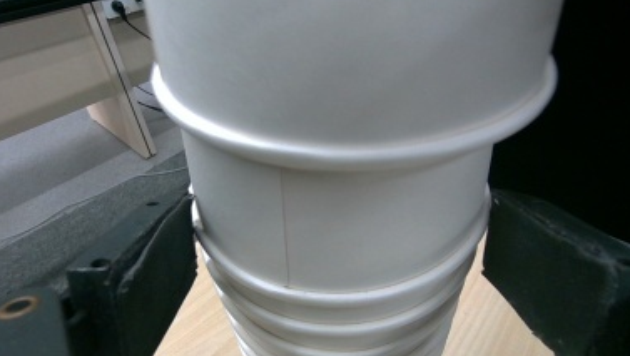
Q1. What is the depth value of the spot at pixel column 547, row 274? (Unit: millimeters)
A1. I'd estimate 77 mm.

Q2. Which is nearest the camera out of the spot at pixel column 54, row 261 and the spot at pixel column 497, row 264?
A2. The spot at pixel column 497, row 264 is nearer.

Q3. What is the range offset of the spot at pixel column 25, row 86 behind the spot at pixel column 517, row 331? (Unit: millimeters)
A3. Just about 834 mm.

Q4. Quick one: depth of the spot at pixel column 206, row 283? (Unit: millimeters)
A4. 383 mm.

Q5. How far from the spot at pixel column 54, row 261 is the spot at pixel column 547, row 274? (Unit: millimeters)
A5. Roughly 1471 mm.

